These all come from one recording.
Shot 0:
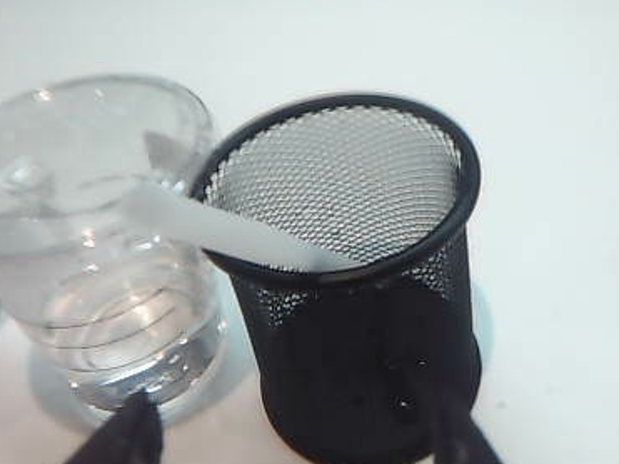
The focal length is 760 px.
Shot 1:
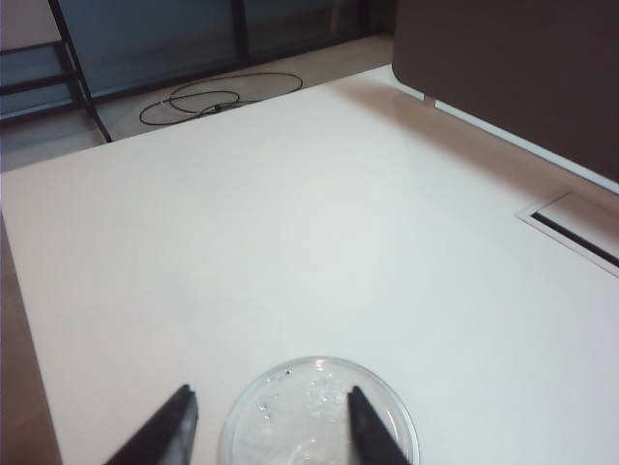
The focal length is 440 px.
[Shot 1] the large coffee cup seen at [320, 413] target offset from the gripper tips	right by 10 mm, down by 110 mm, forward by 78 mm
